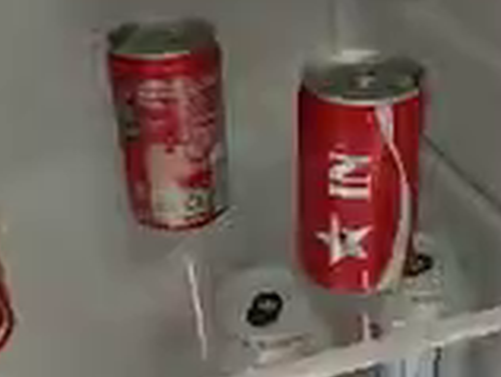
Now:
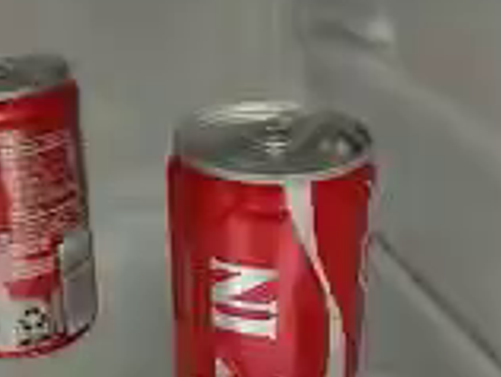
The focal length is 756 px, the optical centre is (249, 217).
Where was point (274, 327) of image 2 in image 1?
[368, 193]
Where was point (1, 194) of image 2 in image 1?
[176, 118]
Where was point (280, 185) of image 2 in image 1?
[371, 106]
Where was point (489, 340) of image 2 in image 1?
out of view
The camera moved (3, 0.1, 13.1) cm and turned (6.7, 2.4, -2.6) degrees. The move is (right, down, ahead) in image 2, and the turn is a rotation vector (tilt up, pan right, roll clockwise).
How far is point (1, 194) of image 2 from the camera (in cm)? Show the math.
Match in image 1: (176, 118)
Lens distortion: small
Corrected for the turn = (176, 118) rotated by (-6.7, -2.4, 2.6) degrees = (147, 203)
Shift in x = 147 - 1 = 146 px
Pixels from centre = 147 - 249 = -102 px
Depth = (focal length * move right - pixels from centre * move ahead) / shift = (756 * 3 - (-102) * 13.1) / 146 = (2268 - (-1336.2)) / 146 = 3604.2 / 146 = 24.7 cm
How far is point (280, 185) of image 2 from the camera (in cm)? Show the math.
Match in image 1: (371, 106)
Lens distortion: small
Corrected for the turn = (371, 106) rotated by (-6.7, -2.4, 2.6) degrees = (340, 200)
Shift in x = 340 - 280 = 60 px
Pixels from centre = 340 - 249 = 91 px
Depth = (focal length * move right - pixels from centre * move ahead) / shift = (756 * 3 - 91 * 13.1) / 60 = (2268 - 1192.1) / 60 = 1075.9 / 60 = 17.9 cm
